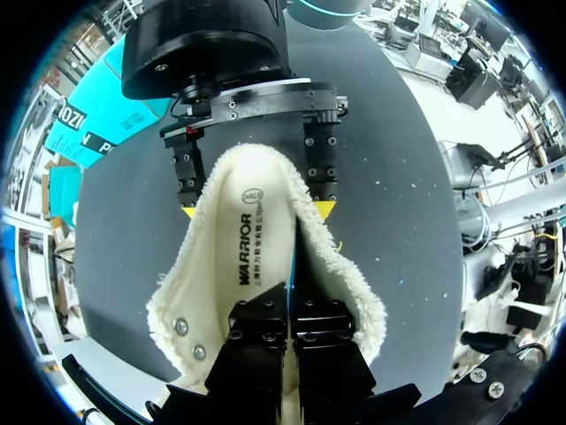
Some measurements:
The depth of pixel <418, 235> is 0.16 metres.
Measured in 3D, the distance from pixel <283, 106> to pixel <371, 253> is 0.14 metres.
Between pixel <405, 93> and pixel <363, 164>, the distance is 0.17 metres.
From where the picture was taken, pixel <405, 93> is about 0.19 metres away.
In terms of distance to the camera, between pixel <261, 93> and pixel <371, 253> the larger belongs to pixel <371, 253>.
In the comparison between pixel <363, 164> and pixel <240, 96>, the closer to the camera is pixel <240, 96>.
The distance between the lens and pixel <283, 106> is 0.10 metres.
